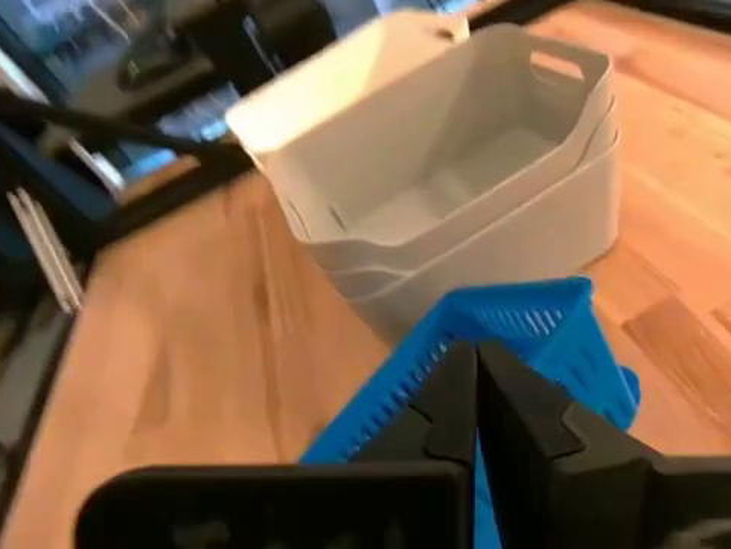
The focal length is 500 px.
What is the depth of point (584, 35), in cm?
57.0
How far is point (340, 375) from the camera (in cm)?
34.5
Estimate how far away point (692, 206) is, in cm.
33.7
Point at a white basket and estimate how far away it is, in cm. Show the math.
Position in the image: (553, 235)
Edges: (380, 335), (619, 191)
Size in the image = sqrt((619 - 380)**2 + (335 - 191)**2) = 279 px
True size ~ 16.8 cm
Distance = focal length * true size / size in the image = 500 * 16.8 / 279 = 30.1 cm
